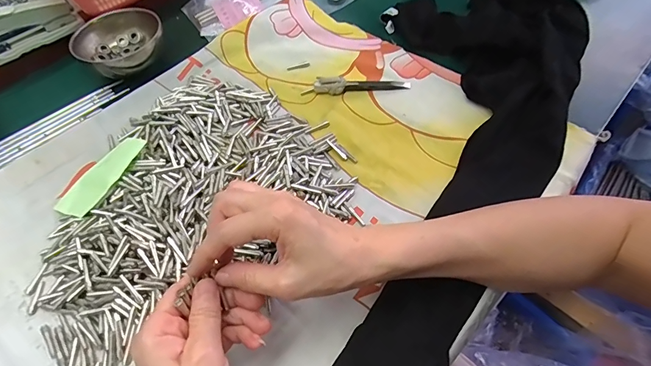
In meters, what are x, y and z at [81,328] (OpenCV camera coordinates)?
(-0.195, 0.116, 0.308)

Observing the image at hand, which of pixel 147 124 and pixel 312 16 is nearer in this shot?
pixel 147 124

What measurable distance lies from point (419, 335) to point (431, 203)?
0.118 meters

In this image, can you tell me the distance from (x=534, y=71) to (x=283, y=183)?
0.275m

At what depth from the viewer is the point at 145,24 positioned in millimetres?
494

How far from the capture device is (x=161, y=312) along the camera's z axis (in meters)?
0.238

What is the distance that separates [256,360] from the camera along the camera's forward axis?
0.290 m

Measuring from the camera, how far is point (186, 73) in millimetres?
481

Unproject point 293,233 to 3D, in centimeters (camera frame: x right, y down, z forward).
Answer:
(-2.0, 3.1, 23.7)

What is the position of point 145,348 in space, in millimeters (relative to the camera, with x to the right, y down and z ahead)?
(-105, 96, 225)

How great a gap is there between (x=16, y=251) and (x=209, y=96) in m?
0.240

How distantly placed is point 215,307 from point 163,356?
0.040 metres

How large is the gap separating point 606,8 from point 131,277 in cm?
69.6

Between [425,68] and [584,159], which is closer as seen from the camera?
[584,159]

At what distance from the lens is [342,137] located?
405mm

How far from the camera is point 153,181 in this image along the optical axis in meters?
0.370

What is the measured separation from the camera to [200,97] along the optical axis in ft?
1.456

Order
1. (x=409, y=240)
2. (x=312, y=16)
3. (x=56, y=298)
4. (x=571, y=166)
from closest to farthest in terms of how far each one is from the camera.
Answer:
(x=409, y=240) < (x=56, y=298) < (x=571, y=166) < (x=312, y=16)

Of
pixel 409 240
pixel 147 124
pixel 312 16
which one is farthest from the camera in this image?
pixel 312 16

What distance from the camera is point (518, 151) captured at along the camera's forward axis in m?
0.363

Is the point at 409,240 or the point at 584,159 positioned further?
the point at 584,159

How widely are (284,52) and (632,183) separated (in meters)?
0.877

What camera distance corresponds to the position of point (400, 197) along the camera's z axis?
0.357 metres
